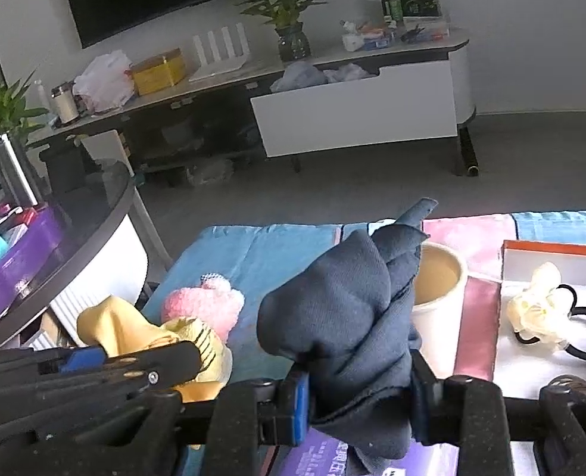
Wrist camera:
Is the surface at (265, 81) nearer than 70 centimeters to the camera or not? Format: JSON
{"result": false}
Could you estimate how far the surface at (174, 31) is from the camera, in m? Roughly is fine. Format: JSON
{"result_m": 1.59}
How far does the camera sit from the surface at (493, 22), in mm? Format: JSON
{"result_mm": 1290}
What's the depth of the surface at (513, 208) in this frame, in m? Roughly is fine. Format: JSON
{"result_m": 1.12}
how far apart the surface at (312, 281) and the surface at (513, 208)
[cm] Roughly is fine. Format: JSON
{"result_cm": 116}
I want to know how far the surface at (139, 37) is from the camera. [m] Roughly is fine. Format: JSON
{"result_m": 1.64}
